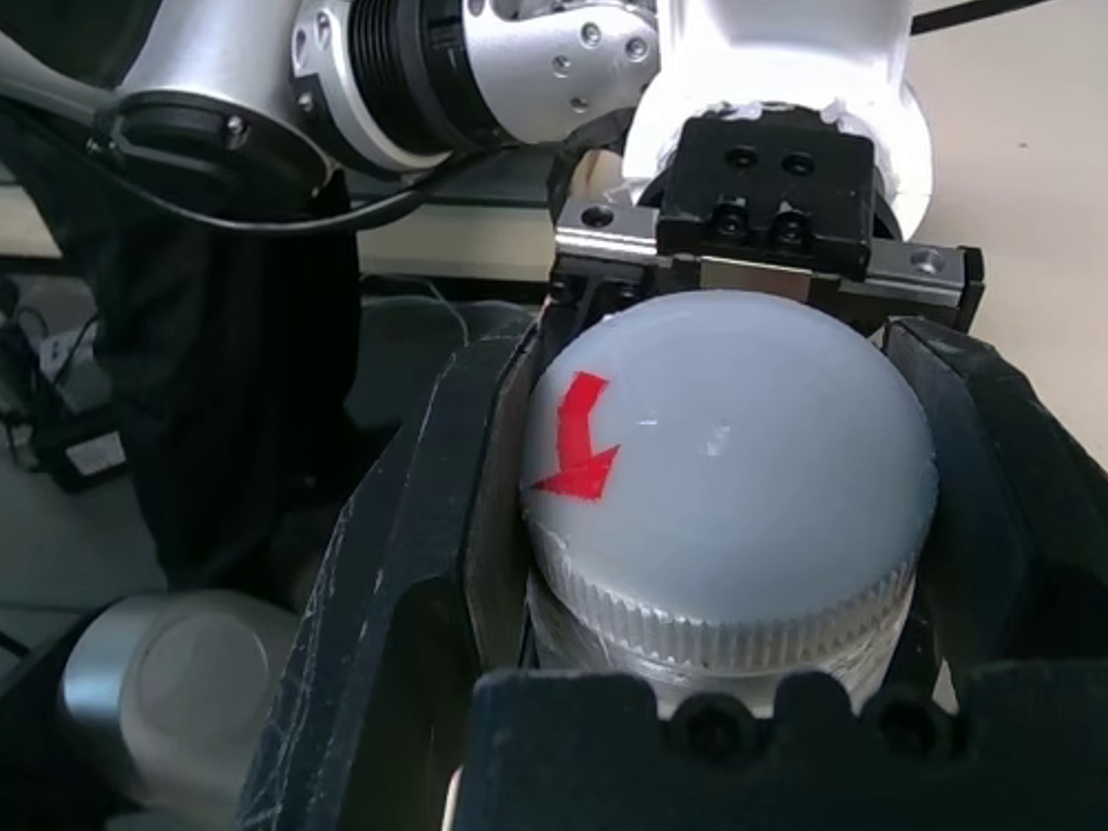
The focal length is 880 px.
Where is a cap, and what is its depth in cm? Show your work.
Position in the image: (728, 478)
Endpoints: (523, 502), (934, 502)
Size in pixels = 934 - 523 = 411 px
Real size: about 4.9 cm
Depth = focal length * real size / size in pixels = 880 * 4.9 / 411 = 10.5 cm
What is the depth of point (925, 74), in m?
0.56
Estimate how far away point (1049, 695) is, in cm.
6.0
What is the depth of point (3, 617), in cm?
100.9
